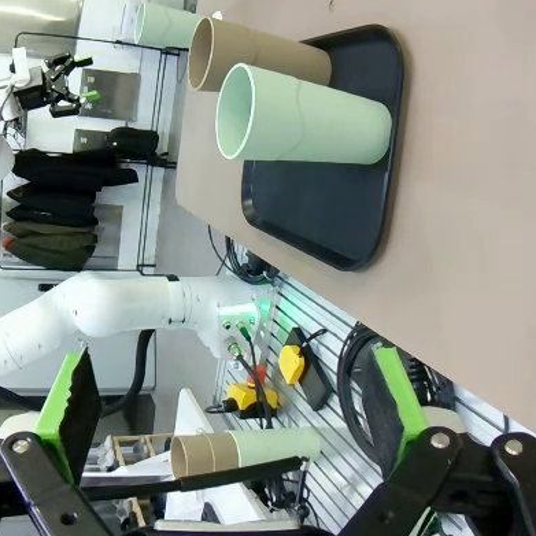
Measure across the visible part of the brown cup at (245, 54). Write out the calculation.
Physical size ≈ 16.6 cm
Edge pixels: (189, 54), (326, 54)
Apparent size = 326 - 189 = 137 px
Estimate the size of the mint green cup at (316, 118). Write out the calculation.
Physical size ≈ 17.4 cm
Edge pixels: (216, 109), (391, 125)
Apparent size = √((391 - 216)² + (125 - 109)²) = 176 px
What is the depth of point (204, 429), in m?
1.14
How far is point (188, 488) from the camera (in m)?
0.65
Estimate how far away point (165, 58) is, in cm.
417.6
